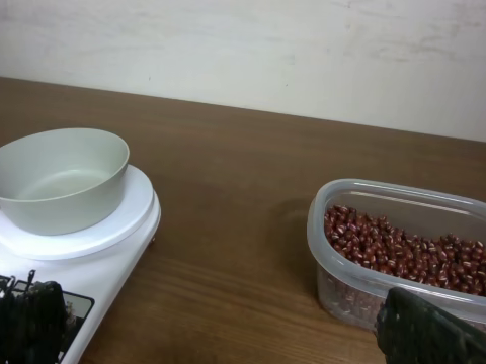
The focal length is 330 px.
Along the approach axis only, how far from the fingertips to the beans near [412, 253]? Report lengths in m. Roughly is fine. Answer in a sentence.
Moving straight along its axis, the tool tip reaches the level of the beans near [412, 253] after 0.14m.
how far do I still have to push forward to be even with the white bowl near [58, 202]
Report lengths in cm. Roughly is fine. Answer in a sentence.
The fingertips would draw level with the white bowl near [58, 202] after a forward move of 14cm.
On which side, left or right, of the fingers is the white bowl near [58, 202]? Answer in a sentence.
Relative to my fingers, the white bowl near [58, 202] is on my left.
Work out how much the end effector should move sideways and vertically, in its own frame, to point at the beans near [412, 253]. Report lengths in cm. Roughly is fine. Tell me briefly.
Move 14cm right and 9cm down.
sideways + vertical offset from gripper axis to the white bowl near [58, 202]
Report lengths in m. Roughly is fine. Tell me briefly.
You'd move 0.13m left and 0.04m down.
